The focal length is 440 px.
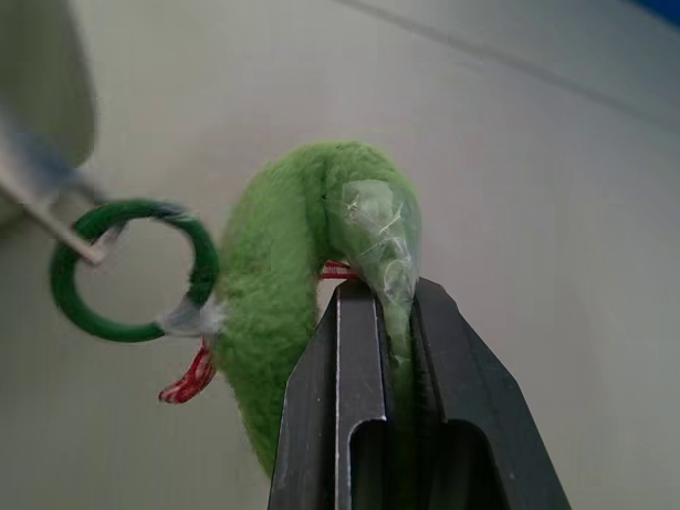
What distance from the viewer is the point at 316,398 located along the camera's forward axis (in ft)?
0.204

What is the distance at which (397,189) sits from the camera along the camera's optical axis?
0.303ft

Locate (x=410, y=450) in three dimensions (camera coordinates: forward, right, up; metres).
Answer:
(0.067, 0.011, -0.030)

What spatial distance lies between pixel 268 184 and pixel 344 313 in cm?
4.3

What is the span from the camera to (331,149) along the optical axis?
0.100 meters

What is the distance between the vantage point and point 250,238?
97 millimetres

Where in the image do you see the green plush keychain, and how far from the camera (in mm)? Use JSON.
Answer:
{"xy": [310, 269], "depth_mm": 95}

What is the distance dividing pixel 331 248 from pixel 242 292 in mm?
21

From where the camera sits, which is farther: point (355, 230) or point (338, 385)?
point (355, 230)

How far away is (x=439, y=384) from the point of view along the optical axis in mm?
62

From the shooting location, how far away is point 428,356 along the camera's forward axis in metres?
0.066

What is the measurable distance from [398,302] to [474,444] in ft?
0.084

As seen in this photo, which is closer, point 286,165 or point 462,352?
point 462,352

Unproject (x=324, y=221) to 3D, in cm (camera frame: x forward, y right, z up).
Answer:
(9.6, -0.3, 0.7)

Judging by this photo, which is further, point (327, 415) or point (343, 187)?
point (343, 187)

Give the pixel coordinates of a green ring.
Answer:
(133,271)

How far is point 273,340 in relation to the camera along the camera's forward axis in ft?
0.281

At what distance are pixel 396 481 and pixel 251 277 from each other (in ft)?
0.159

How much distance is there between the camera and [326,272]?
10.2 centimetres
